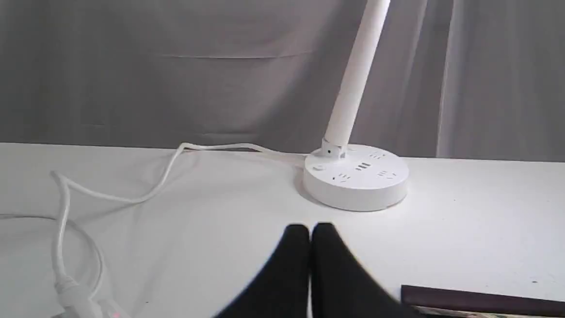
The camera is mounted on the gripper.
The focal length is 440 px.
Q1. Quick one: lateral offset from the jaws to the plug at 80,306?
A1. 16.1 cm to the left.

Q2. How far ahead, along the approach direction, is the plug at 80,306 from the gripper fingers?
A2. Approx. 15.6 cm.

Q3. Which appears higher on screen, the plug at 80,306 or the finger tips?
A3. The finger tips.

